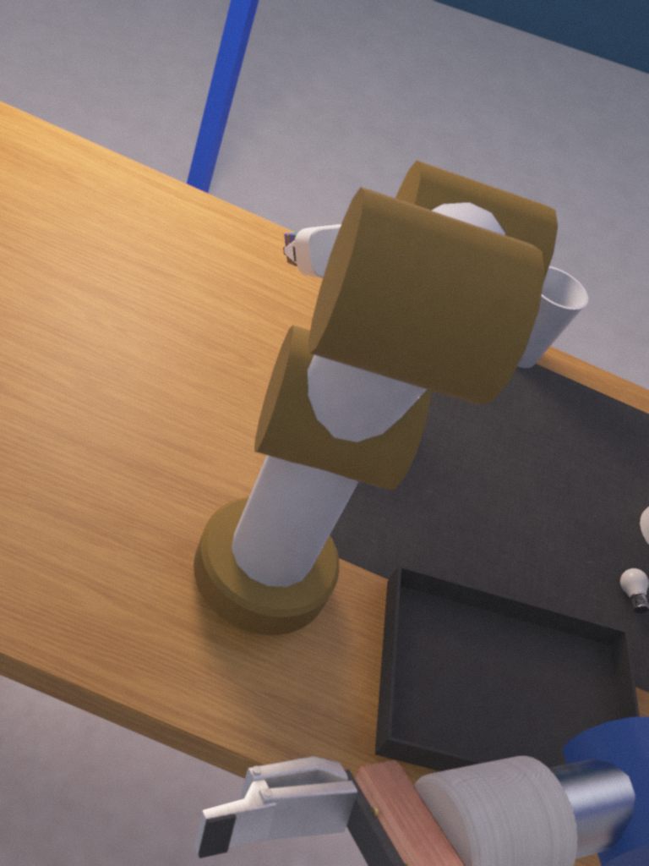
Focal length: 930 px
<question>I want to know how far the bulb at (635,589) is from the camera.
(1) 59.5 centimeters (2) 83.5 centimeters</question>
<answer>2</answer>
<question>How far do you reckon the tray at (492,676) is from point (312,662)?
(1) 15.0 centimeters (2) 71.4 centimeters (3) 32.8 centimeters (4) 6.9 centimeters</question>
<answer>1</answer>
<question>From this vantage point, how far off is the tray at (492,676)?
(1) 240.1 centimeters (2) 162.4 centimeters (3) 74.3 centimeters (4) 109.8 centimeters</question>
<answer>3</answer>
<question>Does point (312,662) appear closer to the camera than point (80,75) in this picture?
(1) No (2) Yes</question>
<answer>2</answer>
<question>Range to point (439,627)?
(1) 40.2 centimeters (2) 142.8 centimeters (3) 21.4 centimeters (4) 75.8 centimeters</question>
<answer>4</answer>
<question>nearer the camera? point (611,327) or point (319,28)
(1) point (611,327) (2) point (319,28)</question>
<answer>1</answer>
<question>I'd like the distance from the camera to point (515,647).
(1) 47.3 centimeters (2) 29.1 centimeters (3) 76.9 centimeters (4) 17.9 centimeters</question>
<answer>3</answer>
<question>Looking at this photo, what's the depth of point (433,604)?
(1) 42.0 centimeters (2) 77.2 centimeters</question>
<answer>2</answer>
